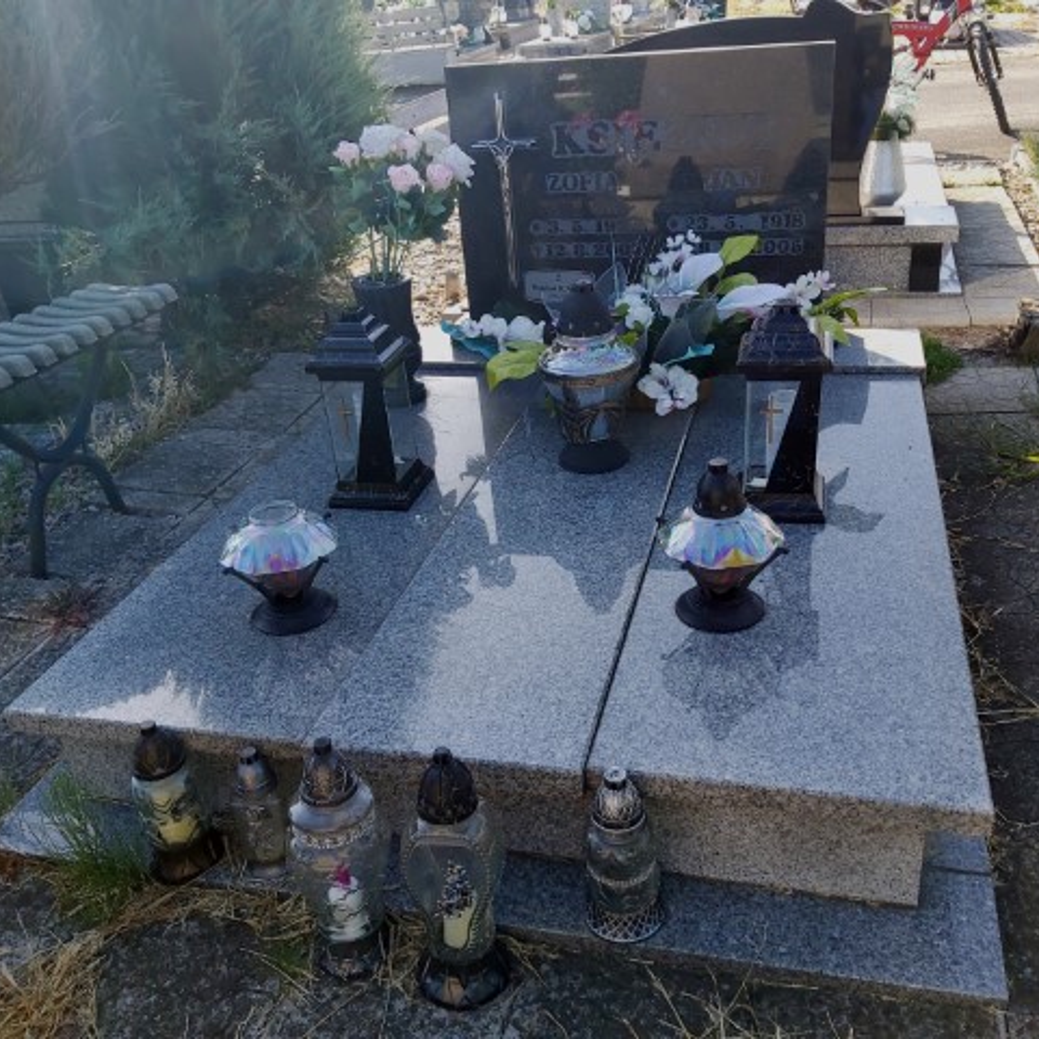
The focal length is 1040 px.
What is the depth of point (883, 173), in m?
3.773
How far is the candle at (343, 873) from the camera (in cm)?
135.0
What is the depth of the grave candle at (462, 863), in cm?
130.8
